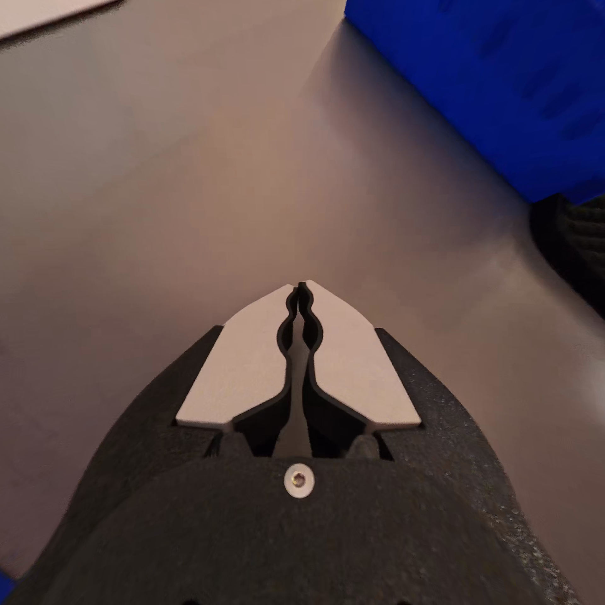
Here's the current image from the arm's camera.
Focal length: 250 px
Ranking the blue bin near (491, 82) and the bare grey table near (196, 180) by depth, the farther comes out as the blue bin.
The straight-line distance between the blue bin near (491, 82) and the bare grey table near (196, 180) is 25 centimeters.
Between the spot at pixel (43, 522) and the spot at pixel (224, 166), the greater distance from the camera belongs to the spot at pixel (224, 166).
